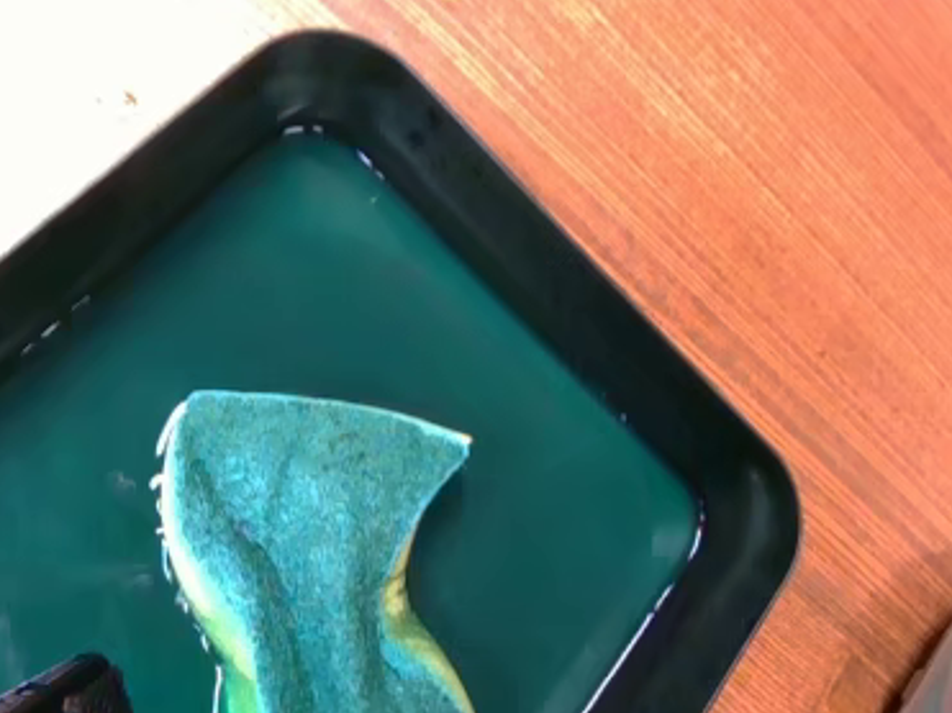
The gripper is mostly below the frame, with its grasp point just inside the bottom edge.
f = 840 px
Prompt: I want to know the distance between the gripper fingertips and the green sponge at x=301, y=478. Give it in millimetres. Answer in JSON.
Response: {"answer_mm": 107}

